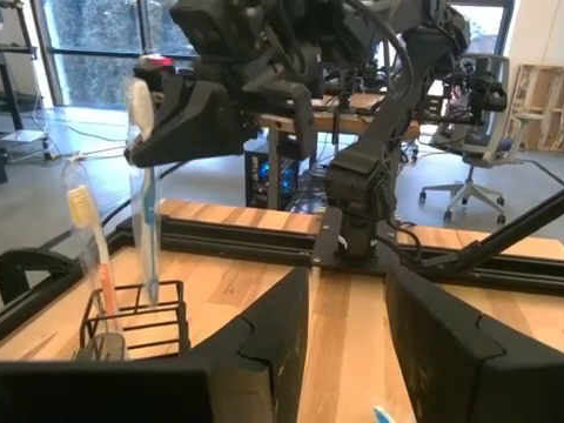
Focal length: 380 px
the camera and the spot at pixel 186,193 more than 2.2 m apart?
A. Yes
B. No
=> A
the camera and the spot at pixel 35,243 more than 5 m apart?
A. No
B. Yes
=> A
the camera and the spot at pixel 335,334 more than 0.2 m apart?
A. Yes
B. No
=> A
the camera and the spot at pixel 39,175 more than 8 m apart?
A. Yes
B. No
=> B
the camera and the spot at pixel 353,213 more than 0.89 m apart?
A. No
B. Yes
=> A
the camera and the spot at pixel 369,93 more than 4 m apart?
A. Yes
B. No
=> B
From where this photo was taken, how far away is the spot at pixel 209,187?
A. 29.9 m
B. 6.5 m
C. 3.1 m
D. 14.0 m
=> C
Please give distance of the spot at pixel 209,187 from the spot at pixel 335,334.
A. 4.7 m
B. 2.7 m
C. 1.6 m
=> B
